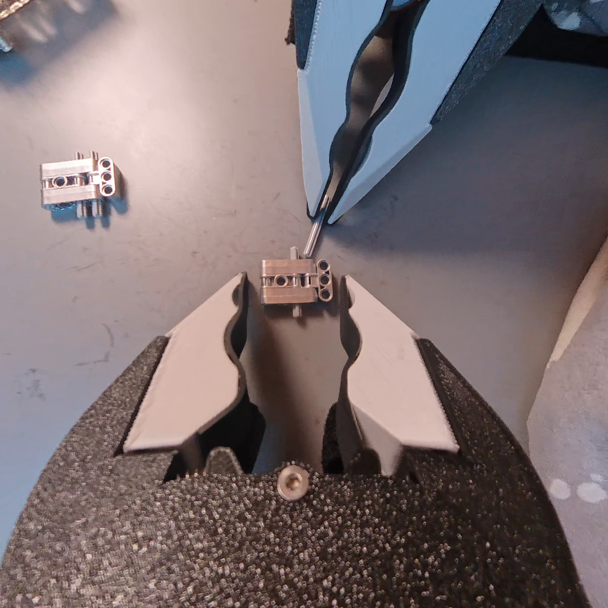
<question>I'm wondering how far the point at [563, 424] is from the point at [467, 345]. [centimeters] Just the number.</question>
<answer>5.4</answer>
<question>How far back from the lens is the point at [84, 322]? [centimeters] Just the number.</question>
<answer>14.2</answer>
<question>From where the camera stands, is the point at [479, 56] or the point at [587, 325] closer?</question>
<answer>point at [479, 56]</answer>
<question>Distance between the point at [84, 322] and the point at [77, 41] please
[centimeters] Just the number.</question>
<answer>17.8</answer>
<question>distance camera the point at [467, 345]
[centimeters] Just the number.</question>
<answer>15.7</answer>
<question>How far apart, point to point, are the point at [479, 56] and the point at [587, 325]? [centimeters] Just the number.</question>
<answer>14.8</answer>
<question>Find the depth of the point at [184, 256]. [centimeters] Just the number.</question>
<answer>15.3</answer>
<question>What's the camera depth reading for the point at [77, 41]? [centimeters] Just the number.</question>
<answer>17.1</answer>
